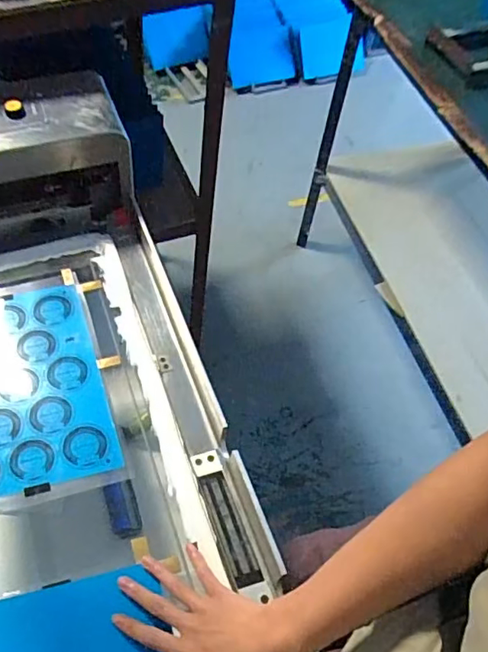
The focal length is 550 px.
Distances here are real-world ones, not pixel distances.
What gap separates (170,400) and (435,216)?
154.7cm

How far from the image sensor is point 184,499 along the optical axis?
607 mm

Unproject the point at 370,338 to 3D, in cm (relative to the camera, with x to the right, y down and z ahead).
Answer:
(41.0, 6.4, 195.5)

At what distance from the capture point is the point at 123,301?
0.775 m

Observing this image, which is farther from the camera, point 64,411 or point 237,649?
point 64,411

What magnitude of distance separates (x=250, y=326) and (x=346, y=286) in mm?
446

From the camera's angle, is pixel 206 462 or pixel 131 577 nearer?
pixel 131 577

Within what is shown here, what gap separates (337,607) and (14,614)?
1.056 feet

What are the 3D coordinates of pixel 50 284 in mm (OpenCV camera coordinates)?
(-286, -55, 781)

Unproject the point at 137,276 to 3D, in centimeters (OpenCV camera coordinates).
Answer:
(-16.2, -6.7, 81.4)

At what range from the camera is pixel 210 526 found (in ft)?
1.938

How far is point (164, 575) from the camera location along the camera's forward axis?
0.539 m

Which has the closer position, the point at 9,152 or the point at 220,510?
the point at 220,510

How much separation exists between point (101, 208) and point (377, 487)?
1.128m

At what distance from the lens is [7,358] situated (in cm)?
69.0

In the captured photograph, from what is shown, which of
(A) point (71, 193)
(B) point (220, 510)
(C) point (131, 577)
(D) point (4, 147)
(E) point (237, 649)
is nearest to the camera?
(E) point (237, 649)

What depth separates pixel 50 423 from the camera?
0.641 metres

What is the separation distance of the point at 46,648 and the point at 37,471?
19.4cm

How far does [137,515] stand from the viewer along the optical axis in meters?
0.729

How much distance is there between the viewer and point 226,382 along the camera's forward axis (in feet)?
5.585

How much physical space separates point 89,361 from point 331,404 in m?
1.158

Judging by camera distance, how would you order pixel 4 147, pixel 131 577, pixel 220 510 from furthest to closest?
pixel 4 147
pixel 220 510
pixel 131 577

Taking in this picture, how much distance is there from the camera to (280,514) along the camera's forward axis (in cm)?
145.2
